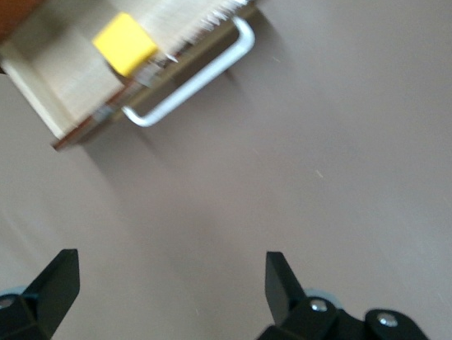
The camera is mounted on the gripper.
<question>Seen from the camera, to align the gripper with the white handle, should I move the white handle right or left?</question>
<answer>Left.</answer>
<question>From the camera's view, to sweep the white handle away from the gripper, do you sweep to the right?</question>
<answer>Yes.</answer>
